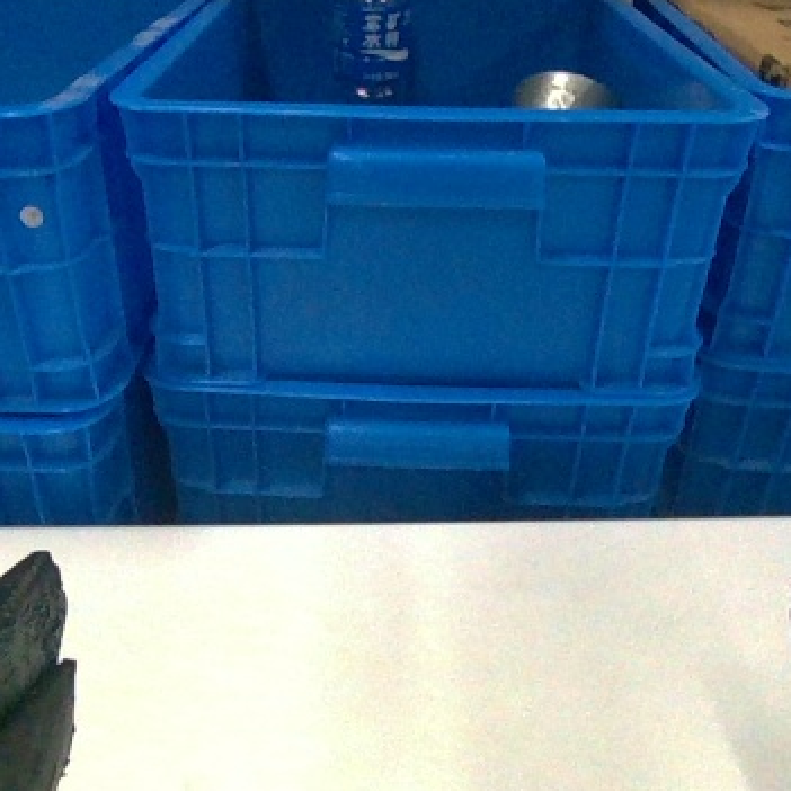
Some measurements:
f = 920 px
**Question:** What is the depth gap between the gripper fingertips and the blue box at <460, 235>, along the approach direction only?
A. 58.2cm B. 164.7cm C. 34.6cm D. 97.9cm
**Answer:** C

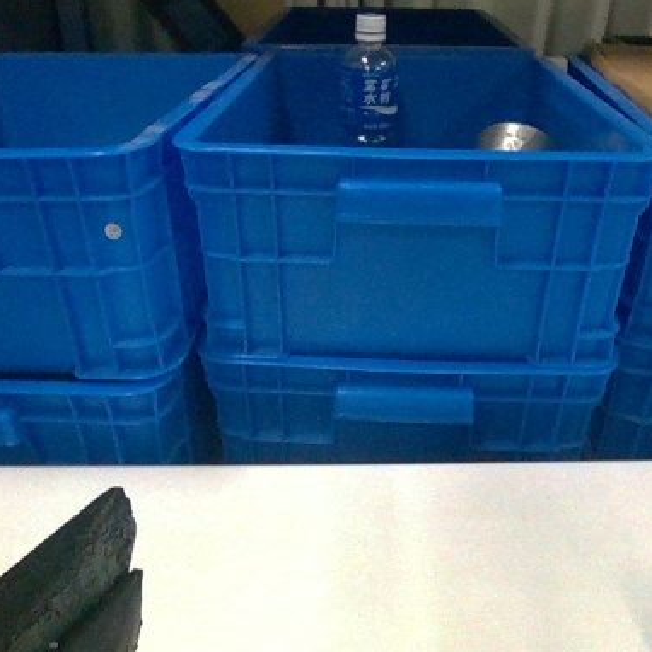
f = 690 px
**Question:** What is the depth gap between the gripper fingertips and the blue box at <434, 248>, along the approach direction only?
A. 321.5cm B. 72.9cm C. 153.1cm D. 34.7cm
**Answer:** D

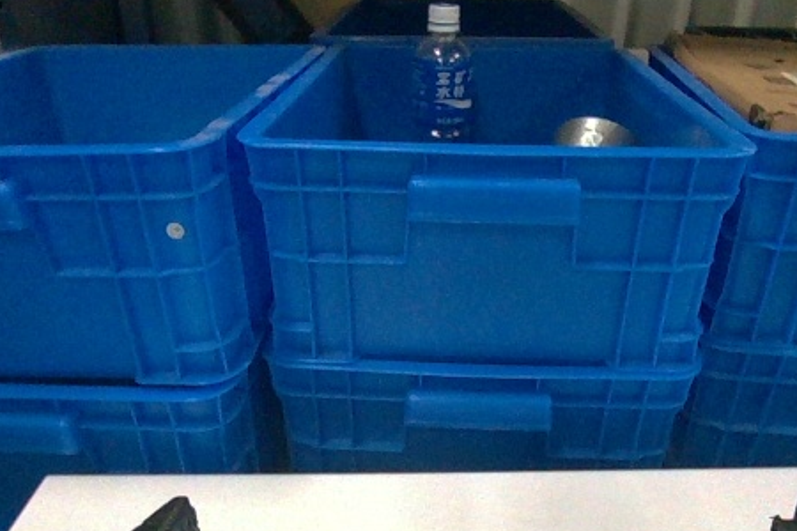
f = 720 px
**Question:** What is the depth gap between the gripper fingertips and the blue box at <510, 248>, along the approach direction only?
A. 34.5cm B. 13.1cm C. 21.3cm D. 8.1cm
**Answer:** A

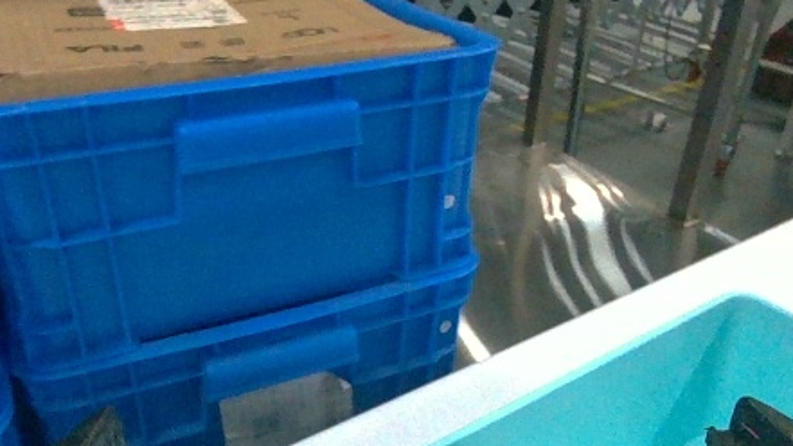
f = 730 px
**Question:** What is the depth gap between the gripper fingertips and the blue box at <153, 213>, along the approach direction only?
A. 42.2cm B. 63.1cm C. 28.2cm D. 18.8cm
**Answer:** C

